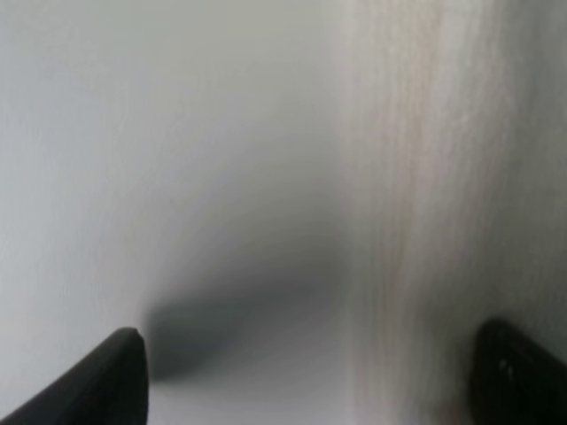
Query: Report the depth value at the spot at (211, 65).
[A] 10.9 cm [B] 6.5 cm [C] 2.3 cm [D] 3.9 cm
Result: A
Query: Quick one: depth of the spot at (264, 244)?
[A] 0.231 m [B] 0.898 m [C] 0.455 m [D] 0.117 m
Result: D
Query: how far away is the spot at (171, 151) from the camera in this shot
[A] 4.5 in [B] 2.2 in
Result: A
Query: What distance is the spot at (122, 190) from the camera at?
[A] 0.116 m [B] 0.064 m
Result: A
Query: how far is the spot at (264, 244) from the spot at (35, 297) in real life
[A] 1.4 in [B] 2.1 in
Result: B
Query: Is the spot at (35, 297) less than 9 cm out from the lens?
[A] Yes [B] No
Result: B
